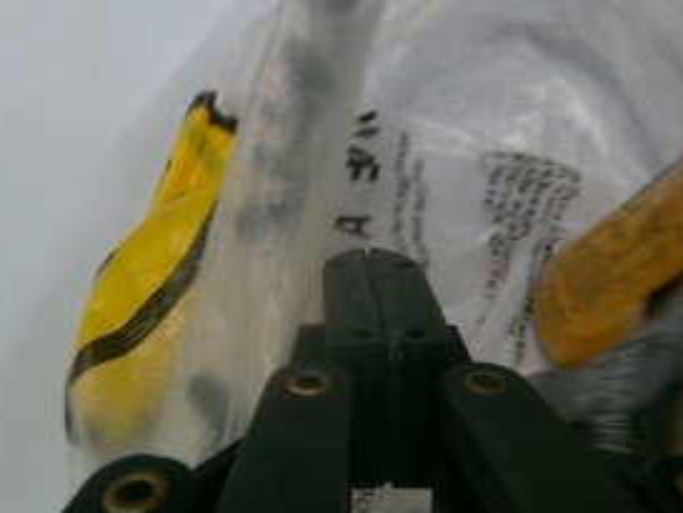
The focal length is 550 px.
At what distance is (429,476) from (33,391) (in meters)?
0.127

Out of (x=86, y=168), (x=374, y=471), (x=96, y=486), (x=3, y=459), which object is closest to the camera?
(x=96, y=486)

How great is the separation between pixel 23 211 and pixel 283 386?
153mm

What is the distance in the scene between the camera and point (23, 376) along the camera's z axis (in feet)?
0.509

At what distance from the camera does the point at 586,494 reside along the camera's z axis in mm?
53

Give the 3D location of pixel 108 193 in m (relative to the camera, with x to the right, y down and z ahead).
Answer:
(-0.081, -0.022, 0.186)

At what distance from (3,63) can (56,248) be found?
0.090 meters

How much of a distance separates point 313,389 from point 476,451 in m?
0.021

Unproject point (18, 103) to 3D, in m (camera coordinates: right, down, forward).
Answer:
(-0.122, -0.058, 0.199)

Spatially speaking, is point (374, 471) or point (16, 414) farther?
point (16, 414)

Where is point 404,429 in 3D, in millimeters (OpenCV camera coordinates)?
(9, 25, 79)

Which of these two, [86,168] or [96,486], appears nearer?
[96,486]

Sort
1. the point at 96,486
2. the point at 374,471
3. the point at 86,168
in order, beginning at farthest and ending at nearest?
the point at 86,168, the point at 374,471, the point at 96,486

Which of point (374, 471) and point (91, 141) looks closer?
point (374, 471)

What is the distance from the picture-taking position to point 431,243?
17.4 centimetres

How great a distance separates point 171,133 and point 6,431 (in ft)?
0.370

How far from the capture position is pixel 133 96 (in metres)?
0.206

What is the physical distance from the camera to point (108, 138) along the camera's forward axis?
19.6cm

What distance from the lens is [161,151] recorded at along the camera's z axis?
0.196 metres

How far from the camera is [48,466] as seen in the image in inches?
5.72

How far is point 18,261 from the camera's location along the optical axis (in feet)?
0.562

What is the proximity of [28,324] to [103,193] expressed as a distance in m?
0.050

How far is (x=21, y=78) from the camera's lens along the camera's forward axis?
8.07 inches
